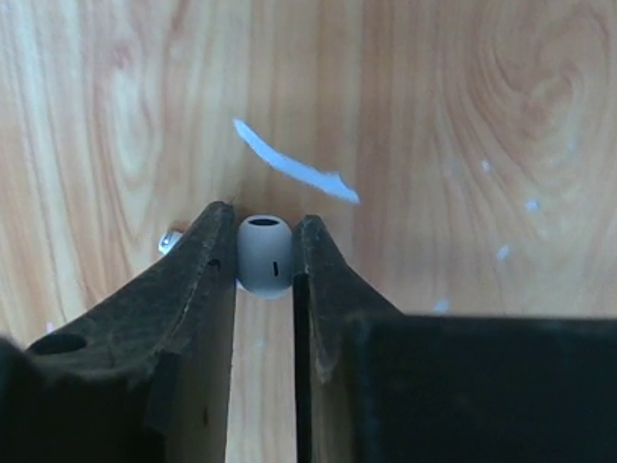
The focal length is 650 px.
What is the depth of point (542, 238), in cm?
15.7
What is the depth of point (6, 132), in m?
0.142
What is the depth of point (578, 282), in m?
0.163
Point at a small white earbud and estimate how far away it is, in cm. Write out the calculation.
Location: (263, 238)
Edges: (264, 215), (264, 297)
Size in the image = 297 - 215 = 82 px
Real size ≈ 1.9 cm
Distance from the camera = focal length · real size / size in the image = 650 · 1.9 / 82 = 15.1 cm
